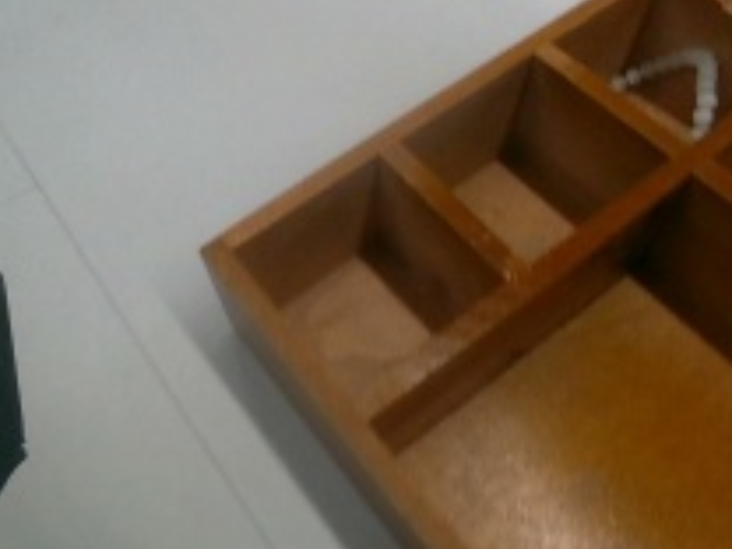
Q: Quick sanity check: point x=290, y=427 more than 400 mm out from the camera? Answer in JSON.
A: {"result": false}
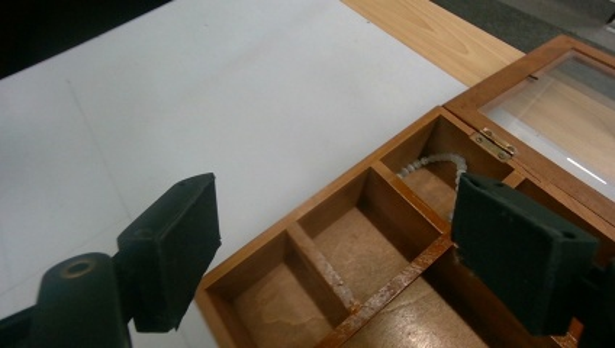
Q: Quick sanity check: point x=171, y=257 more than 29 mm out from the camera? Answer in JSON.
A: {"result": true}
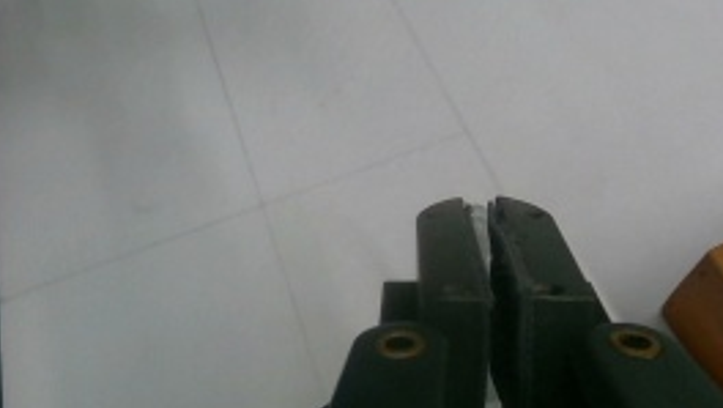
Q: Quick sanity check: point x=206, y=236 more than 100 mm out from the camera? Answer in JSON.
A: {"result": true}
